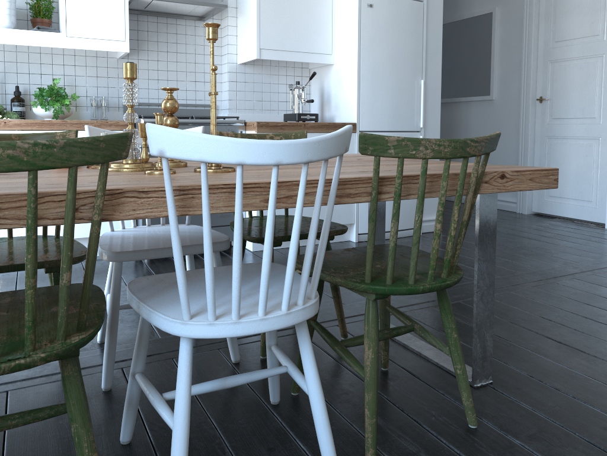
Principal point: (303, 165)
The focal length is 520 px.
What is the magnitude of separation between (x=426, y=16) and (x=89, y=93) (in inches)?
103

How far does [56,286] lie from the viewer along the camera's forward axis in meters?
1.29

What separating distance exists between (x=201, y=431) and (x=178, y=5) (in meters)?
2.93

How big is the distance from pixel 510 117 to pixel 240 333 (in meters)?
4.90

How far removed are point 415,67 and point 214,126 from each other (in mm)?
2843

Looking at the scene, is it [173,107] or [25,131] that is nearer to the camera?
[173,107]

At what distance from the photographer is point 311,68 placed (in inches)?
171

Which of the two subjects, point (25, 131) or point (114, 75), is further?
point (114, 75)

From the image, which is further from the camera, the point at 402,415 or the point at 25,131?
the point at 25,131

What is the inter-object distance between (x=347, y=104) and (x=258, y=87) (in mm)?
760

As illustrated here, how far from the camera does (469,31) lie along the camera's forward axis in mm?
5772

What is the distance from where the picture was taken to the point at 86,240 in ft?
11.0

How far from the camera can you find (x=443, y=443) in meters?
1.40

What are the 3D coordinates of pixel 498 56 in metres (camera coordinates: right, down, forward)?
(2.03, -1.14, 5.45)

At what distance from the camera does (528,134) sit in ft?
16.8

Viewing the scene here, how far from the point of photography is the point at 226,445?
1387mm

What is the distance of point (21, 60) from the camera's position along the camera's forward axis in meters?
3.51

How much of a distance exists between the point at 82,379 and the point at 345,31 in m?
3.28

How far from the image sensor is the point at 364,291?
4.34 feet

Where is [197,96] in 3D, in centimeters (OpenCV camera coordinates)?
(-83, -54, 408)

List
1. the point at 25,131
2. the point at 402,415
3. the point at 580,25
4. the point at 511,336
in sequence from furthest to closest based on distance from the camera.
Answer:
the point at 580,25
the point at 25,131
the point at 511,336
the point at 402,415

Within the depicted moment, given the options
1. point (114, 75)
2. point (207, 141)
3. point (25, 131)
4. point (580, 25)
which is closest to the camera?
point (207, 141)

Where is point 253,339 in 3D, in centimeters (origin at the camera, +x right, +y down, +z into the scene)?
(-20, 69, 207)
